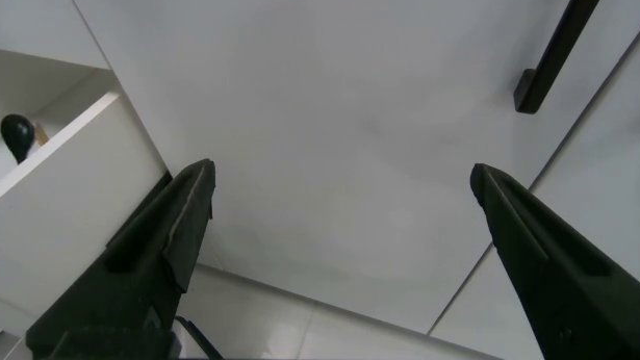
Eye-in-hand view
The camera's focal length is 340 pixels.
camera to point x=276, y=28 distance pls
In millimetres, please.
Depth: 261 millimetres.
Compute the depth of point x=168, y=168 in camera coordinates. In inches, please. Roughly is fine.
19 inches, roughly.
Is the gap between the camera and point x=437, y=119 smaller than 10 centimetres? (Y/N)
N.
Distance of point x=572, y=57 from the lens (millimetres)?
Somewhere near 209 millimetres.
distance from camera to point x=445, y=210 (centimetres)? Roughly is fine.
Point x=445, y=210 sits about 35 centimetres away.
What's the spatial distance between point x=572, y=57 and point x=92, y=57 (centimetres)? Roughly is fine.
About 42 centimetres.
